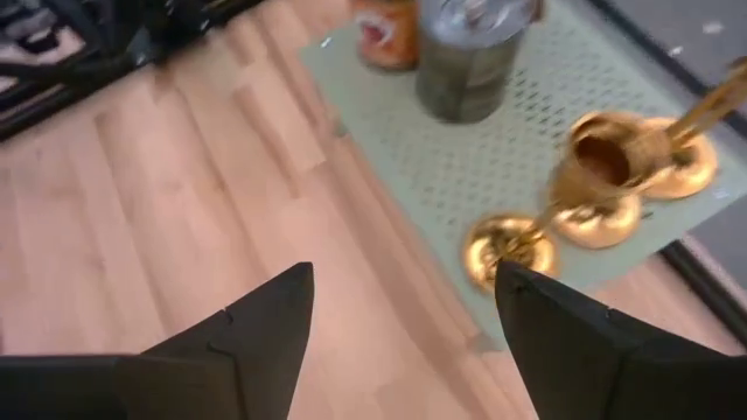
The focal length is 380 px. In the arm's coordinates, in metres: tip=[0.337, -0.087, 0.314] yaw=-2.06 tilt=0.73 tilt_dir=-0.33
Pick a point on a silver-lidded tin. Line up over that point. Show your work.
Silver-lidded tin: at (470, 28)
Spot straight below the gripper: (423, 335)
Gap right in the image ≈ 0.042 m
Gap up in the image ≈ 0.179 m
Image right, in the arm's axes = (cos(yaw), sin(yaw)) = (cos(-2.06), sin(-2.06)) = (-0.470, -0.883)
Image up, in the arm's axes = (-sin(yaw), cos(yaw)) = (0.883, -0.470)
Move = gap right * image right + gap up * image up = 0.042 * (-0.470, -0.883) + 0.179 * (0.883, -0.470) = (0.138, -0.121) m
New position = tip + move = (0.337, -0.087) + (0.138, -0.121) = (0.475, -0.208) m
Length of the move = sqrt(0.138^2 + (-0.121)^2) = 0.184 m
Lined up already (within 0.02 m)? 0.184 >= 0.02, so no
